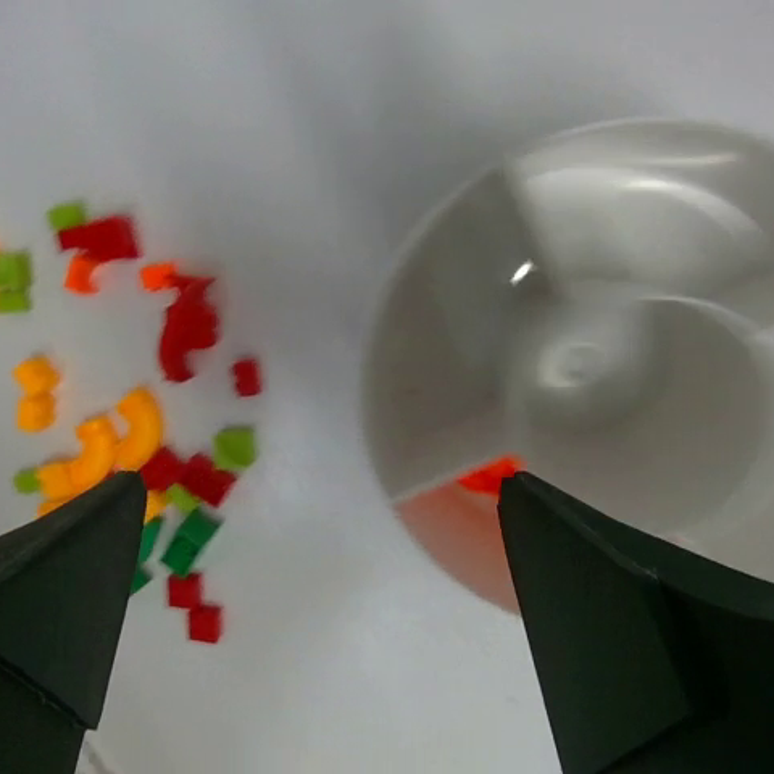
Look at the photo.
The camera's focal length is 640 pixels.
Does a leftward nudge carry the red lego brick at 183,589 toward the centre or away from the centre of the image?
[a] away from the centre
[b] toward the centre
a

Within the frame, could more equal-width items be lined up side by side to the right of the red lego brick at 183,589 than to its left?
[a] yes
[b] no
a

When a scanner sweeps this picture from top to bottom, does it reach the small green brick at 65,216 earlier than the red lego brick at 183,589?
[a] no
[b] yes
b

Suppose the image is mirrored across its vertical midline. Is the small green brick at 65,216 then left or right of centre?
[a] right
[b] left
a

Rejecting the object shown higher in the frame, which of the small green brick at 65,216 or the red lego brick at 183,589 would be chosen?
[a] the red lego brick
[b] the small green brick
a

